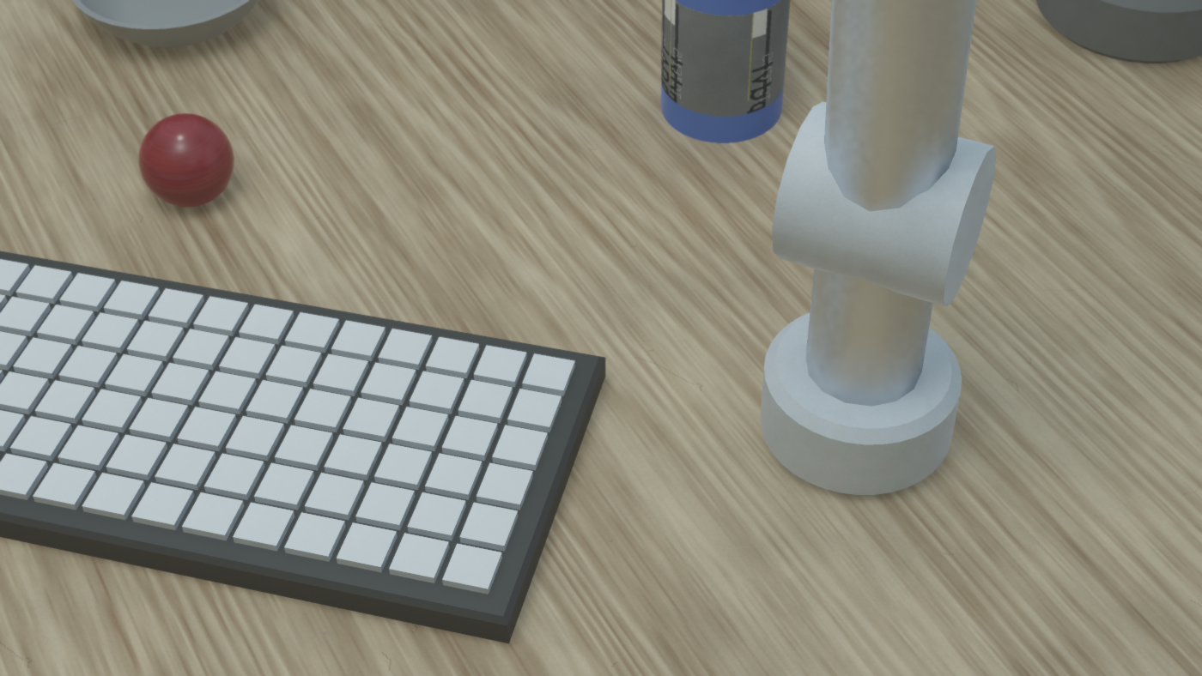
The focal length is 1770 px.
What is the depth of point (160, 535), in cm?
61.5
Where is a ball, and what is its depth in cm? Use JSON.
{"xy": [186, 159], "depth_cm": 73.5}
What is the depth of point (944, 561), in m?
0.62
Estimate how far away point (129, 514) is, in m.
0.62
